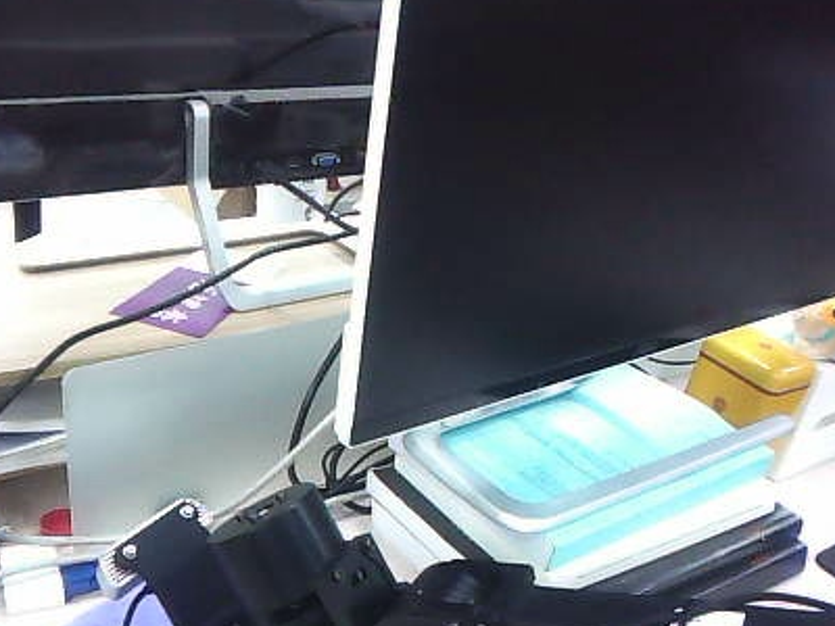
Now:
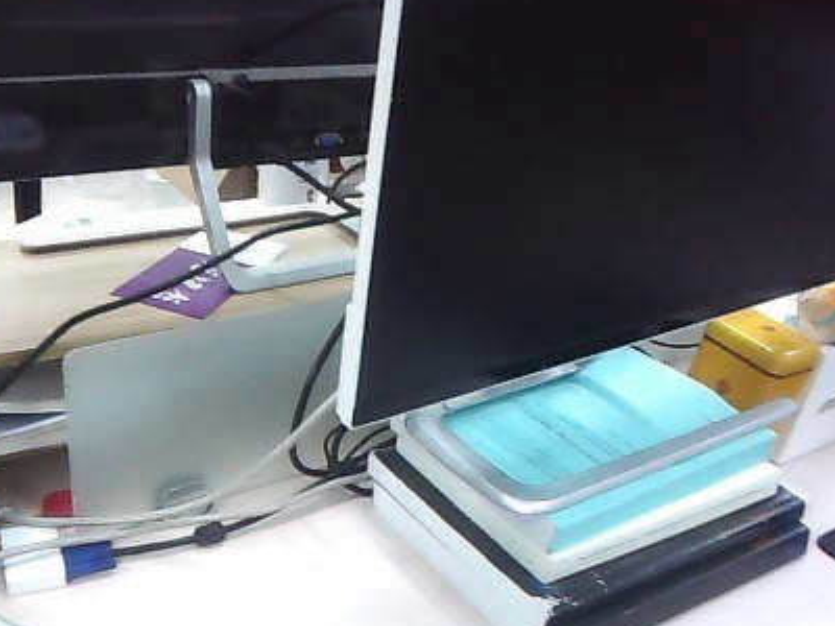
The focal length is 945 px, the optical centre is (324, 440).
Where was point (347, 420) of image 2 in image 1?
[345, 438]
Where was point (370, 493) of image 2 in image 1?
[369, 511]
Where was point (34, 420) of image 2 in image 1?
[33, 439]
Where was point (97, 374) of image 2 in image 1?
[96, 393]
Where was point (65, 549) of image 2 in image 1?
[64, 568]
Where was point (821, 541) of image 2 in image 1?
[819, 558]
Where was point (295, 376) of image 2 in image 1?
[293, 394]
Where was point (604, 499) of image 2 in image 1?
[602, 516]
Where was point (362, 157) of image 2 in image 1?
[359, 176]
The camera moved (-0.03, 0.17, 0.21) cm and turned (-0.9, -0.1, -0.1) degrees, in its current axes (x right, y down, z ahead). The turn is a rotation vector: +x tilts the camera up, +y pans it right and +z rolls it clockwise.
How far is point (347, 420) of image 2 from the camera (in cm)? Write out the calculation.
Match in image 1: (345, 438)
Lens distortion: small
Corrected for the turn = (345, 438) rotated by (0.9, 0.1, 0.1) degrees = (347, 423)
Disparity in y = 423 - 420 = 3 px, too small to triangulate
Depth by eye ~ 55.5 cm
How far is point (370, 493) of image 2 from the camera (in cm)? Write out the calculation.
Match in image 1: (369, 511)
Lens distortion: small
Corrected for the turn = (369, 511) rotated by (0.9, 0.1, 0.1) degrees = (370, 496)
Disparity in y = 496 - 493 = 3 px, too small to triangulate
Depth by eye ~ 80.8 cm
